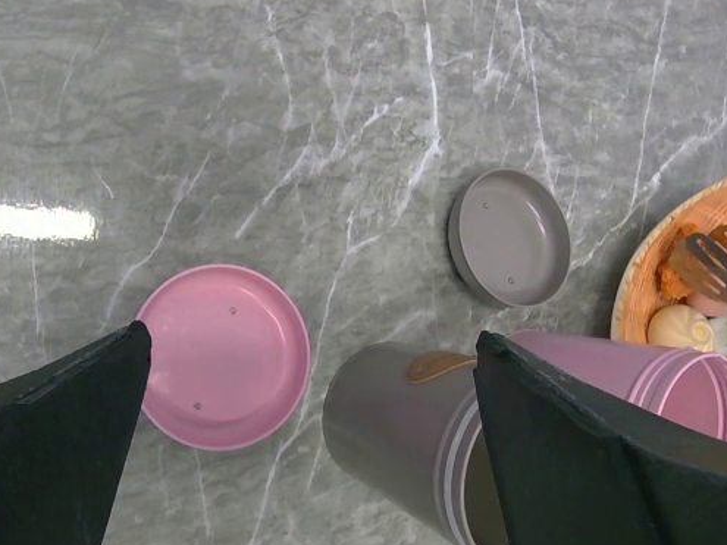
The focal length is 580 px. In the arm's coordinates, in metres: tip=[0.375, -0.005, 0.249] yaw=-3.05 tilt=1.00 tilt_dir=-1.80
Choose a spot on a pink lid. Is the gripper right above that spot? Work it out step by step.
Pink lid: at (228, 376)
Going straight down, the gripper lands at: (163, 315)
Offset right in the image ~ 0.041 m
Offset up in the image ~ -0.039 m
Image right, in the arm's axes = (cos(yaw), sin(yaw)) = (cos(-3.05), sin(-3.05)) = (-0.996, -0.091)
Image up, in the arm's axes = (-sin(yaw), cos(yaw)) = (0.091, -0.996)
Move = offset right * image right + offset up * image up = 0.041 * (-0.996, -0.091) + (-0.039) * (0.091, -0.996) = (-0.044, 0.035) m
New position = tip + move = (0.375, -0.005) + (-0.044, 0.035) = (0.331, 0.030) m
Length of the move = sqrt((-0.044)**2 + 0.035**2) = 0.056 m
Lined up (within 0.02 m)? 0.056 >= 0.02, so no
